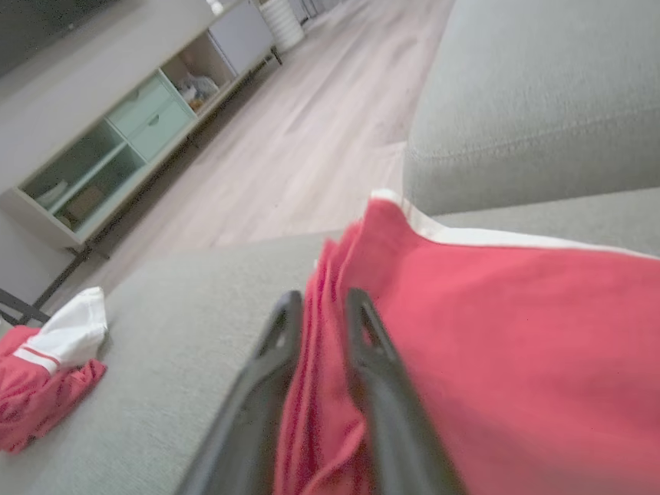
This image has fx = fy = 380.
<question>how far apart the red cloth at (557, 363) and the low cabinet at (135, 142)</question>
<answer>approx. 222 cm</answer>
<question>How far are the spot at pixel (403, 37) and the spot at pixel (28, 81) from each other?</question>
<answer>approx. 188 cm</answer>
<question>Roughly how far is the spot at pixel (547, 140) from the spot at pixel (34, 183) in the actual scene?</question>
<answer>approx. 226 cm</answer>
